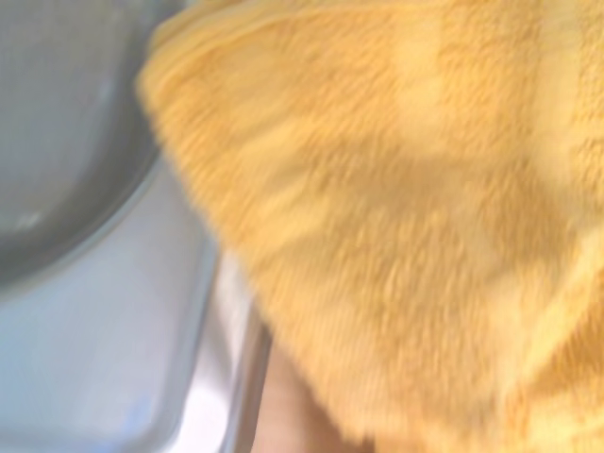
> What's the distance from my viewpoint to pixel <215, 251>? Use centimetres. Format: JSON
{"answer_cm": 17.8}
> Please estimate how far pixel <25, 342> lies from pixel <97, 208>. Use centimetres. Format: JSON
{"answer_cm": 4.2}
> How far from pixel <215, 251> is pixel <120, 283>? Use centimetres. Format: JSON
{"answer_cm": 3.0}
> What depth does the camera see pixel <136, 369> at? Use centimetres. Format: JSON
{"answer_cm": 16.9}
